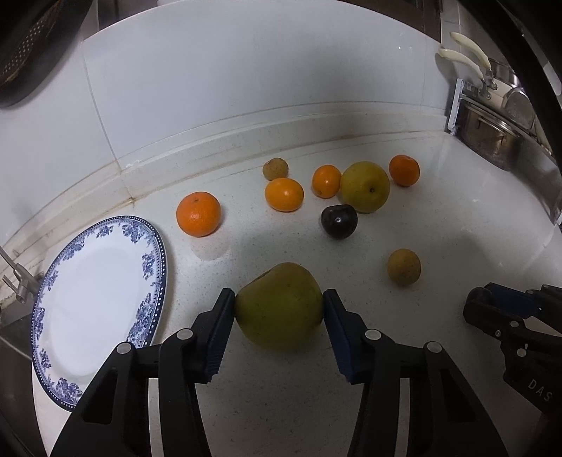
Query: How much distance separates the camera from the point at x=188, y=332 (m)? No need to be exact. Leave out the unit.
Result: 0.07
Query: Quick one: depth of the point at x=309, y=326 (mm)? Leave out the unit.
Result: 95
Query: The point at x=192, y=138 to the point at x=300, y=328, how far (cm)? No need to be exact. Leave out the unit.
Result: 26
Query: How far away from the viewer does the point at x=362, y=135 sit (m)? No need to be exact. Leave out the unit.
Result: 0.32
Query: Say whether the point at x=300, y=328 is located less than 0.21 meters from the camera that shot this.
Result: Yes
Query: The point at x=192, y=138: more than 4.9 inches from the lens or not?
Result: Yes
